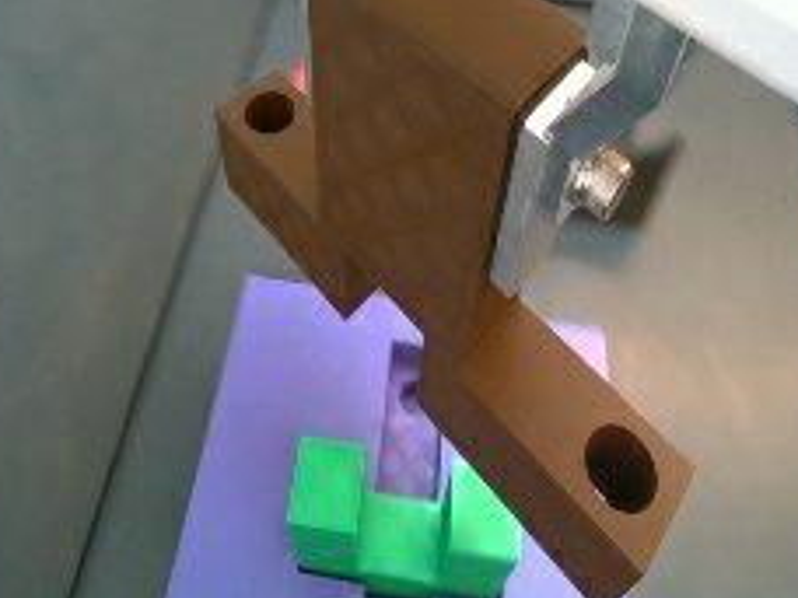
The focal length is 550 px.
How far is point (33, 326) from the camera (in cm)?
32.8
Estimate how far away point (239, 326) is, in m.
0.340
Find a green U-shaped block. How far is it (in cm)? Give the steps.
Position in the image: (467, 543)
Edge pixels: (291, 506), (519, 547)
Size in pixels = √((519 - 291)² + (547 - 506)²) = 232 px
True size ≈ 9.8 cm
Depth = focal length × true size / size in pixels = 550 × 9.8 / 232 = 23.2 cm
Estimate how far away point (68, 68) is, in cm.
38.4
